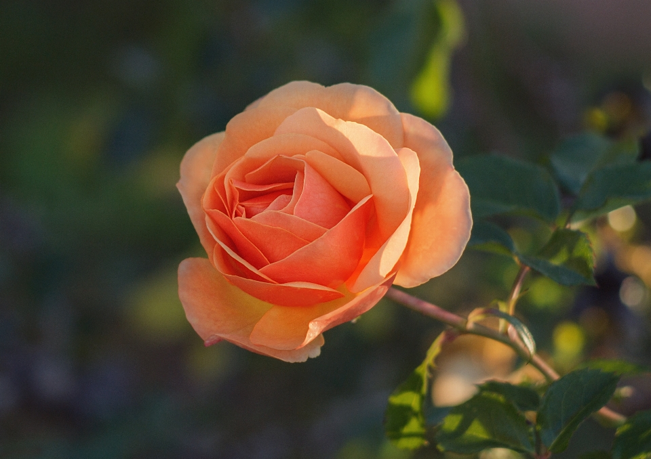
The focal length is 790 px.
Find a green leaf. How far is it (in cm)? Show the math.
Location: (411, 403)
Opposite edges: (398, 447), (441, 333)
Apparent size = √((441 − 398)² + (447 − 333)²) = 122 px
Real size ≈ 3.6 cm
Depth = focal length × real size / apparent size = 790 × 3.6 / 122 = 23.3 cm
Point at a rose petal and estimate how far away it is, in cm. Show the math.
Location: (433, 208)
Opposite edges: (430, 124), (435, 276)
Apparent size = √((435 − 430)² + (276 − 124)²) = 152 px
Real size ≈ 4.0 cm
Depth = focal length × real size / apparent size = 790 × 4.0 / 152 = 20.8 cm
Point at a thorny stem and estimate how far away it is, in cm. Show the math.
Location: (492, 335)
Opposite edges: (390, 288), (624, 416)
Apparent size = √((624 − 390)² + (416 − 288)²) = 267 px
Real size ≈ 7.6 cm
Depth = focal length × real size / apparent size = 790 × 7.6 / 267 = 22.5 cm
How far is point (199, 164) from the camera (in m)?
0.230
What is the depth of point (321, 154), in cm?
21.0
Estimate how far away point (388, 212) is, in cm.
20.7
